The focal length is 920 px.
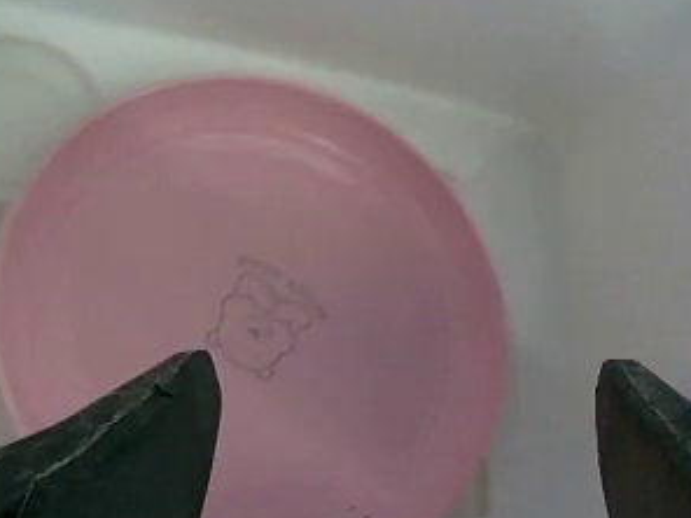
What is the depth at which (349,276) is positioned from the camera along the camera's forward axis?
0.38 meters

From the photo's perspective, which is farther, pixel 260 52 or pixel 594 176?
pixel 594 176

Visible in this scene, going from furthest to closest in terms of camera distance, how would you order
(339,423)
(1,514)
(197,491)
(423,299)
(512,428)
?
(512,428)
(423,299)
(339,423)
(197,491)
(1,514)

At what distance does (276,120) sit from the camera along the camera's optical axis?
14.78 inches

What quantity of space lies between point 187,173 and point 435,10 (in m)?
0.12

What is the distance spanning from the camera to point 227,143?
1.208 feet

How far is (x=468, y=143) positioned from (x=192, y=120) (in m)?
0.14

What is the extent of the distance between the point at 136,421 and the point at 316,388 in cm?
24.6

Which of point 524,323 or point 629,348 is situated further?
point 524,323

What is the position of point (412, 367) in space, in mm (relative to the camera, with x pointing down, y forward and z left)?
(45, 377, -28)

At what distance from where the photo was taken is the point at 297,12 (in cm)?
37.6

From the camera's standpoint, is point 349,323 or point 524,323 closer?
point 349,323

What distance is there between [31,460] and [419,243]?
0.30 m

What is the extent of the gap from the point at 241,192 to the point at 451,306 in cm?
10.0

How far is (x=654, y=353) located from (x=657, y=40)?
0.13m

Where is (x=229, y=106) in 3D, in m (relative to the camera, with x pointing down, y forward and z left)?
(-0.060, 0.370, 0.045)

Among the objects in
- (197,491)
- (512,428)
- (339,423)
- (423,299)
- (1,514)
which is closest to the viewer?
(1,514)

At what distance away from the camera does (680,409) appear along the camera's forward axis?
111 mm

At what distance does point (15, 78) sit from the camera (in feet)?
1.20

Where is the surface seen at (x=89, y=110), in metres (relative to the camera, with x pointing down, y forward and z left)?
(-0.058, 0.374, 0.100)

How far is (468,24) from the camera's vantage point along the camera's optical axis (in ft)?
1.24

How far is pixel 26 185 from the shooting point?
0.34m

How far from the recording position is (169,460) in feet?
0.42
